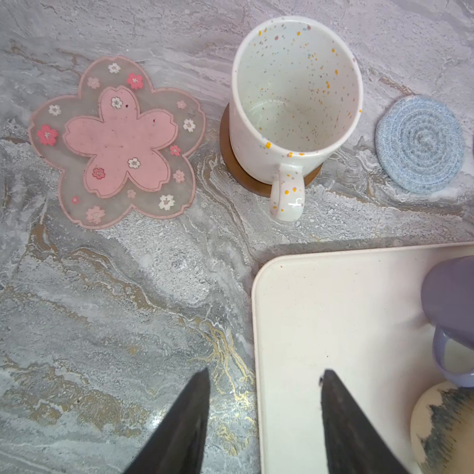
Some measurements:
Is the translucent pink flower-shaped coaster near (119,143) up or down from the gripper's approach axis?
Move up.
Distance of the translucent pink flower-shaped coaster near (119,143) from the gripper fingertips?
It measures 246 millimetres.
